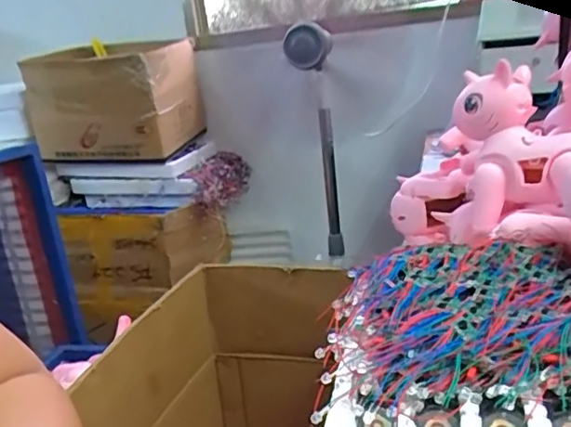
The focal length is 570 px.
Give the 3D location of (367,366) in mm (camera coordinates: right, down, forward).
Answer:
(47, 88, 331)

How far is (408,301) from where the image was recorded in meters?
0.382

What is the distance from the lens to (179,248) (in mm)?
1433

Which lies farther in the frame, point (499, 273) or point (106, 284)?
point (106, 284)

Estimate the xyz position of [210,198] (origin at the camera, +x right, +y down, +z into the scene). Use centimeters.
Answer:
(-18.6, -3.8, 143.1)

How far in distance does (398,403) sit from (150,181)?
4.041ft

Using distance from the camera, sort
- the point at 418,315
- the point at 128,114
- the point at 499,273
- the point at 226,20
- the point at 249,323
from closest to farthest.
the point at 418,315 → the point at 499,273 → the point at 249,323 → the point at 128,114 → the point at 226,20

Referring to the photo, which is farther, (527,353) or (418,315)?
(418,315)

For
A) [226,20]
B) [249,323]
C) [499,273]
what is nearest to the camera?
[499,273]

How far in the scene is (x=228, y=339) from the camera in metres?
0.850

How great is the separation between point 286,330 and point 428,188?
289 mm

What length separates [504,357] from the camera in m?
0.327

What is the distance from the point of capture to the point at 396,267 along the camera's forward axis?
42.8 cm

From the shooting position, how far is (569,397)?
1.001ft

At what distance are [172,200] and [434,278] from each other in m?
1.097

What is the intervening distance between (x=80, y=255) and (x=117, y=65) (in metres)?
0.475

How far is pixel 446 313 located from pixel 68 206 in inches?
54.19

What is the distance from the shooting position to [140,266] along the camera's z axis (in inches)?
54.66

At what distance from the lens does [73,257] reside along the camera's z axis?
4.706 ft

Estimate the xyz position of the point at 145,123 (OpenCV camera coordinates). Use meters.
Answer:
(-0.343, -0.220, 1.407)

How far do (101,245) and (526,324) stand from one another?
1.252 m

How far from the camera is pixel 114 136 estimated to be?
4.722 ft

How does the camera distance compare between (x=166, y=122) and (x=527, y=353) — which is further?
(x=166, y=122)
